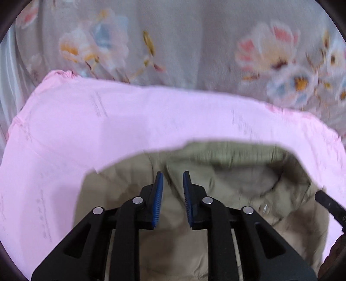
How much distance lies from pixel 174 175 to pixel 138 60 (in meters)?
0.29

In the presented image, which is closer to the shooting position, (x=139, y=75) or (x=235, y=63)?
(x=235, y=63)

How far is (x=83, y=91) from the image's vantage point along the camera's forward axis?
0.893ft

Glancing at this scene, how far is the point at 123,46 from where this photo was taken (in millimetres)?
253

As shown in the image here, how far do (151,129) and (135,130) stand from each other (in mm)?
31

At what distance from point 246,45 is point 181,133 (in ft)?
0.83

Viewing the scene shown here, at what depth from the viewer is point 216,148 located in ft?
0.53

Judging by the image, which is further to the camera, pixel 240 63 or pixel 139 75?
pixel 139 75

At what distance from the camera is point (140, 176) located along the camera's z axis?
0.17 meters

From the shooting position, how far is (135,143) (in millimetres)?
235

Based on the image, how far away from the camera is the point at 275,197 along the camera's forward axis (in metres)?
0.15

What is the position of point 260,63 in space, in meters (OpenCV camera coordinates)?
(0.217, -0.190, 0.237)

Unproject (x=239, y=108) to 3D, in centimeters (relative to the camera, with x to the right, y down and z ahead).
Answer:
(16.5, -7.7, 29.2)

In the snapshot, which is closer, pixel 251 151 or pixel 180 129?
pixel 251 151

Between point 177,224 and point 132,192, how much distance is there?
6.6cm

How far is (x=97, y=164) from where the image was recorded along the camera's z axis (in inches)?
7.76

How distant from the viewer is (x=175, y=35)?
22.4 centimetres
